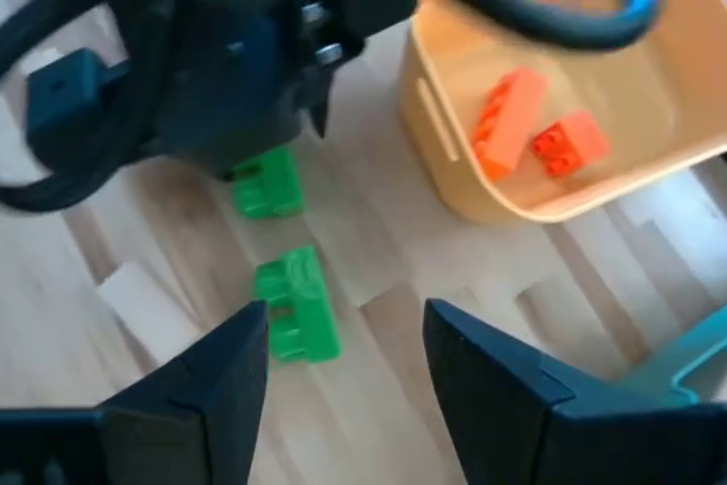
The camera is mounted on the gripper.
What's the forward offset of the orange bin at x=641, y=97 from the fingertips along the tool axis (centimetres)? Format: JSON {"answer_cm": 22.4}
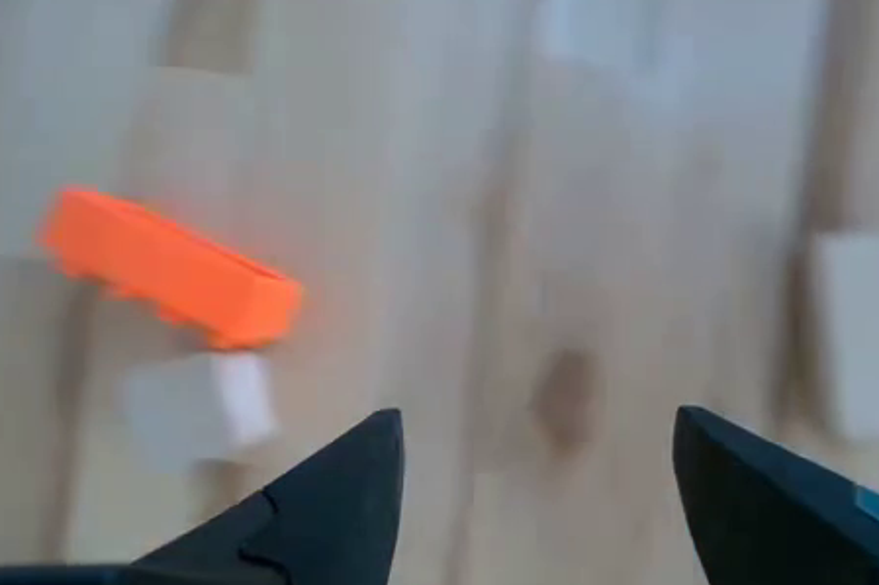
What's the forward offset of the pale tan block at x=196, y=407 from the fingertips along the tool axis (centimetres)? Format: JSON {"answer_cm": 6.3}
